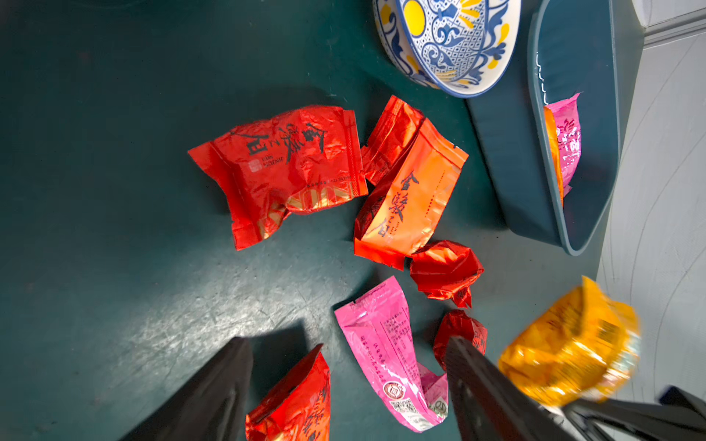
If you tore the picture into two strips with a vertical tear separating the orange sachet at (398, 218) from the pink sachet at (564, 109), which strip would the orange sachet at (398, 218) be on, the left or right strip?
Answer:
Left.
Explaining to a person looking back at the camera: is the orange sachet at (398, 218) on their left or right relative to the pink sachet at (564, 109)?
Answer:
Right.
